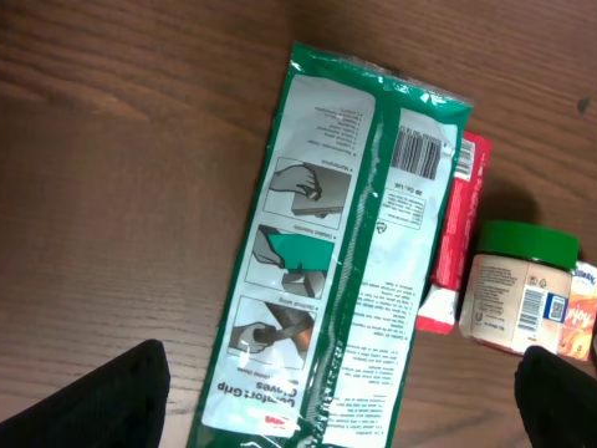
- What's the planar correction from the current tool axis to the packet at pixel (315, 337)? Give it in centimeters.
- Left: 2.1 cm, down: 11.1 cm
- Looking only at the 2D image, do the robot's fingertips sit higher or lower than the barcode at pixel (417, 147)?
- Lower
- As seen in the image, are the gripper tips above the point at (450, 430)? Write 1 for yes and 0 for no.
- 1
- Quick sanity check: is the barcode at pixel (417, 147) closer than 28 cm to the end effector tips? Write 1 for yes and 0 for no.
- 1
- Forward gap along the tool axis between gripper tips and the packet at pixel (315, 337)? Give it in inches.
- Around 5.3 in
